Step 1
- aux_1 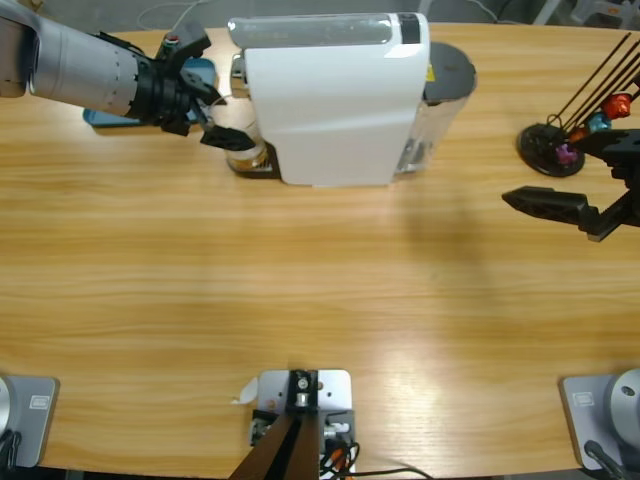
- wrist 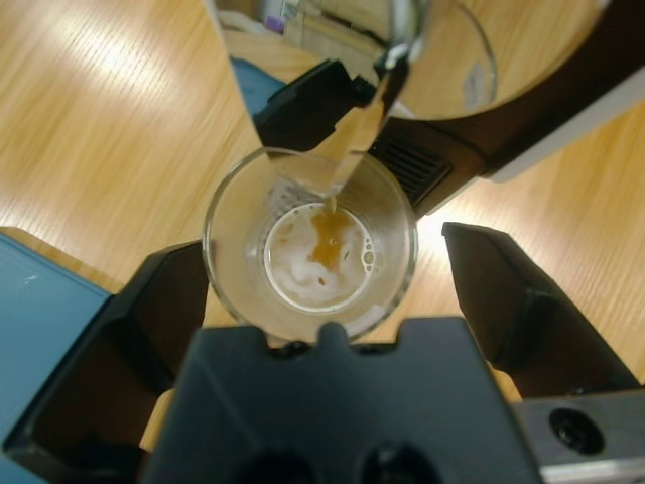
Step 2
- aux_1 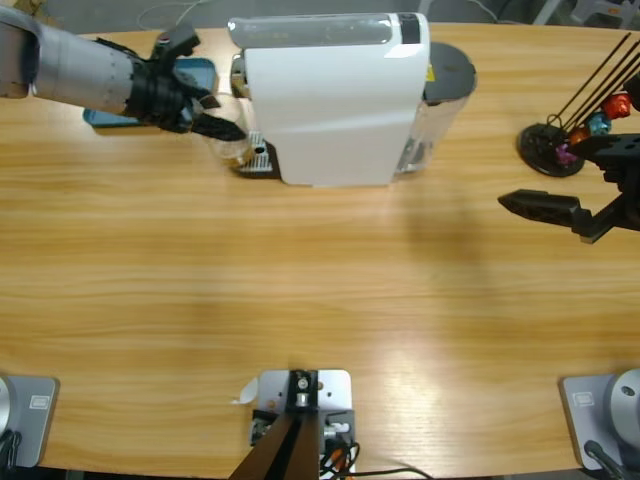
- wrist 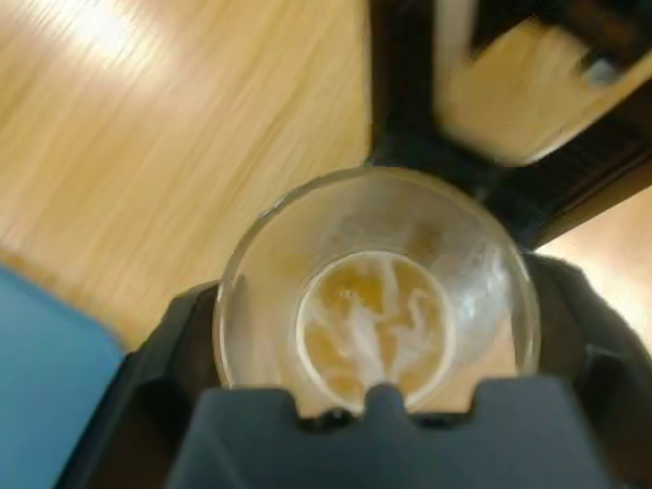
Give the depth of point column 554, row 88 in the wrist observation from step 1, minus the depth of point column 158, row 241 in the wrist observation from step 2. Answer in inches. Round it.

-6

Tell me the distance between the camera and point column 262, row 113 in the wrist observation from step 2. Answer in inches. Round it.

9

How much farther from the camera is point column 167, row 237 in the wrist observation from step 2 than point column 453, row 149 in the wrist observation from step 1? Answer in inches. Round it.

5

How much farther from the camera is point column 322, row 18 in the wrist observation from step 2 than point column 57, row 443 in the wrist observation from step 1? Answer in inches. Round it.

7

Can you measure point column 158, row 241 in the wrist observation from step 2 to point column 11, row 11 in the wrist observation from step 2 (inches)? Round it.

6

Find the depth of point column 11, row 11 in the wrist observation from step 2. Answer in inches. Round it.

10

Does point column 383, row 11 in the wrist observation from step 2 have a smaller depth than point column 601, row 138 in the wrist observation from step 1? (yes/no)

Yes

